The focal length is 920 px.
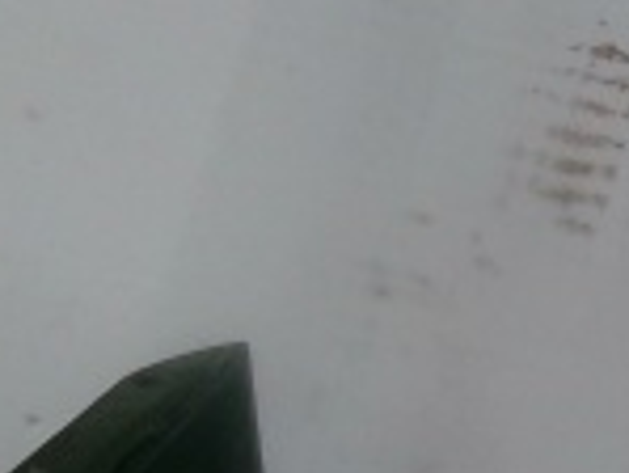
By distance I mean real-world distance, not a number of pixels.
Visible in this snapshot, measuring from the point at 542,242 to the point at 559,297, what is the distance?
22mm

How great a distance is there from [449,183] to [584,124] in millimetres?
56

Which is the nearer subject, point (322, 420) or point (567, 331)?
point (567, 331)

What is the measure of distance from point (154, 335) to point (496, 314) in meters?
0.14

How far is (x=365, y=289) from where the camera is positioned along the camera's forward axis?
361 mm

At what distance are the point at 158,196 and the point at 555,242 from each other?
0.16 m

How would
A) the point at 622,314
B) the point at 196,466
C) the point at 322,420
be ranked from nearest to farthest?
the point at 196,466 → the point at 622,314 → the point at 322,420

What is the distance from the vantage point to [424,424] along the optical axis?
350 millimetres

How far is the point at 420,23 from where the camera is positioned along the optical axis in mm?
362

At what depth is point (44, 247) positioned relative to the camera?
0.40m

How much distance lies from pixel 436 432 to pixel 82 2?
22.0 centimetres

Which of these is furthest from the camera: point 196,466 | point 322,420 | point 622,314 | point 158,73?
point 158,73

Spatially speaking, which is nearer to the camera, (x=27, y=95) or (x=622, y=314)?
(x=622, y=314)

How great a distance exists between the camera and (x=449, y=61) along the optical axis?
0.36 metres

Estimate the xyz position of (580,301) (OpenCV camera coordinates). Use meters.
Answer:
(0.100, 0.024, 0.335)

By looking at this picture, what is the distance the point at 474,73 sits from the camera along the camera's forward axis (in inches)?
13.93

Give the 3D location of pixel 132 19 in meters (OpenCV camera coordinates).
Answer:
(-0.067, -0.084, 0.397)

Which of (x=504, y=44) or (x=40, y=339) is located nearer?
(x=504, y=44)

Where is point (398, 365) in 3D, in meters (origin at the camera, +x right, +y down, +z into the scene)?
(0.033, 0.050, 0.355)

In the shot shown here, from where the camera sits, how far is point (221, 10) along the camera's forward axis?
15.21 inches

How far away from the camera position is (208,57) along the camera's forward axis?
1.269 ft

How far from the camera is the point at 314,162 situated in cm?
37.1

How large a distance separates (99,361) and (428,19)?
0.19 metres
